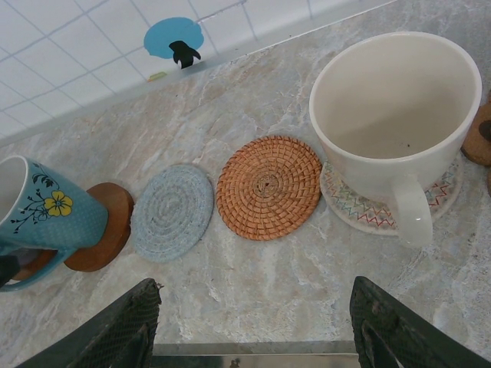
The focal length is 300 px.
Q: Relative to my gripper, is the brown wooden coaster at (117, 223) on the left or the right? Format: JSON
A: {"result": "left"}
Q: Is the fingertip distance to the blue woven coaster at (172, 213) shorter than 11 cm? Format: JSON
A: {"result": false}
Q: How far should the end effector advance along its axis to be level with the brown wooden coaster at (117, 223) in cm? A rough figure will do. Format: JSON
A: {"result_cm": 21}
